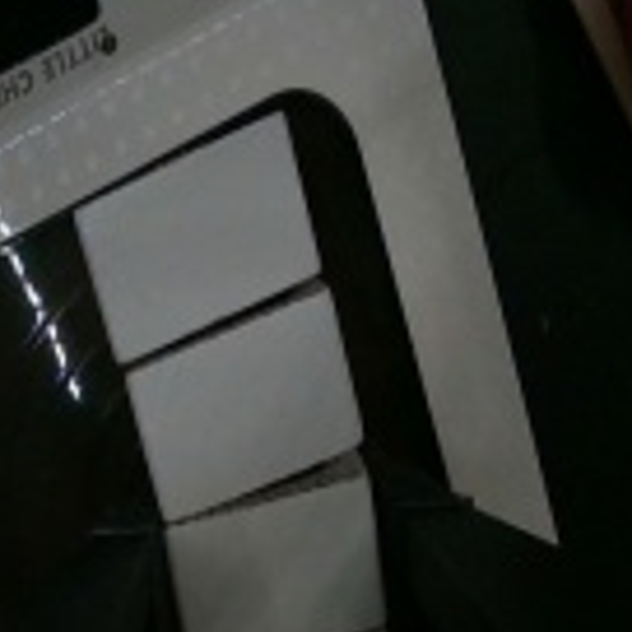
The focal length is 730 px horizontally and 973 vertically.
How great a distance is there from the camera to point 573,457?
18.4cm

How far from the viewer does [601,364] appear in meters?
0.183

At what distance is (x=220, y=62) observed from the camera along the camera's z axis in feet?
0.501

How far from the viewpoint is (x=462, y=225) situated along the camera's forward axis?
0.528 ft

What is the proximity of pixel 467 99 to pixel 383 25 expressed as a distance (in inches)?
1.23

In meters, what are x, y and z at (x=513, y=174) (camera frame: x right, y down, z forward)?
(0.046, -0.025, 0.179)

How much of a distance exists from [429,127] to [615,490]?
0.275ft

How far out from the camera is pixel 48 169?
0.488 feet

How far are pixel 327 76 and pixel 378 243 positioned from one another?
0.093ft

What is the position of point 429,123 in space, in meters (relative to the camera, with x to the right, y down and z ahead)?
(0.024, -0.030, 0.159)

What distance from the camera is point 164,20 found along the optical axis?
0.153 metres

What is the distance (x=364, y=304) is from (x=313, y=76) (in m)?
0.038

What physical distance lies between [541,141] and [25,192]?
11.8 cm

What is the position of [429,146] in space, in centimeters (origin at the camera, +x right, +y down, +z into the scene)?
(2.4, -2.7, 15.9)

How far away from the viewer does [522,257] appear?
180mm

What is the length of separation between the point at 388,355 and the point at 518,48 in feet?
0.208

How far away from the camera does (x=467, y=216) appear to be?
0.528 ft

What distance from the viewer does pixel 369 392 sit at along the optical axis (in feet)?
0.536
